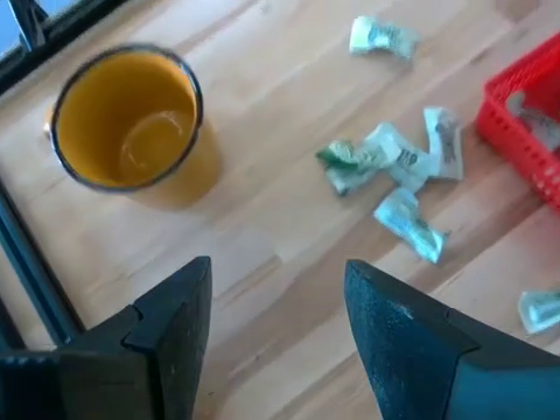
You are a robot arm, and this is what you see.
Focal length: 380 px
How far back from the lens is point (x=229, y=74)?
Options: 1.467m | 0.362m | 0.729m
0.362m

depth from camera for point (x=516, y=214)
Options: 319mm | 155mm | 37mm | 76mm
319mm

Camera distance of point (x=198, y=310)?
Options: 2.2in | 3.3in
3.3in

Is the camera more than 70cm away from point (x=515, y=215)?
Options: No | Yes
No

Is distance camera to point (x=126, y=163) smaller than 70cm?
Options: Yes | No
Yes

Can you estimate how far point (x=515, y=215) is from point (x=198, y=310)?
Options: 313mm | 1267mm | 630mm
313mm

